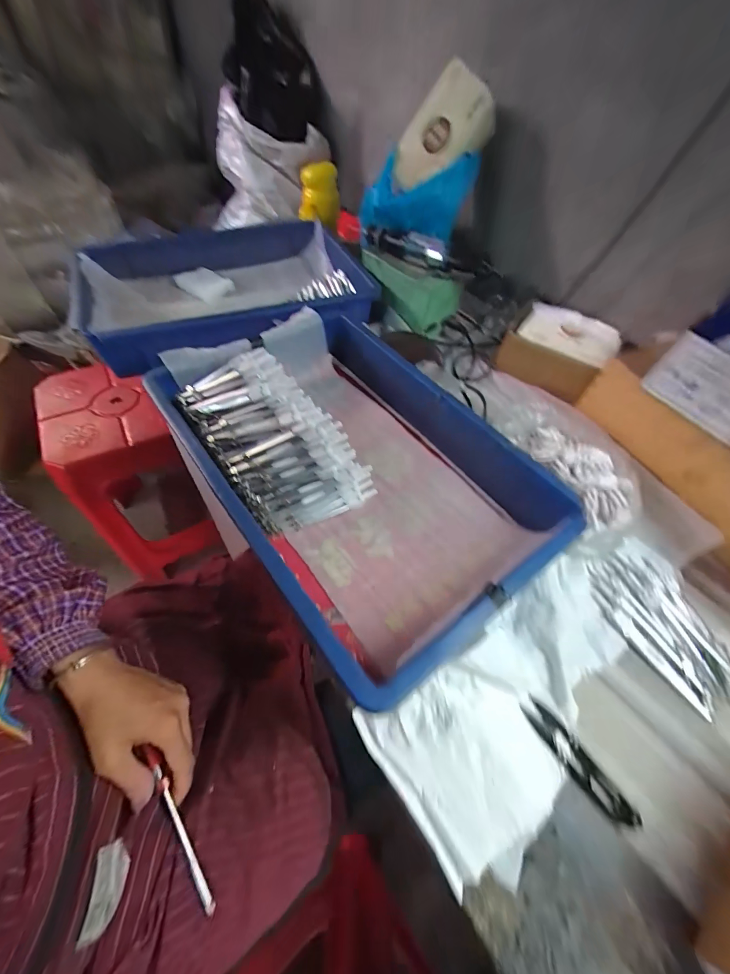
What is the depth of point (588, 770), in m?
0.27
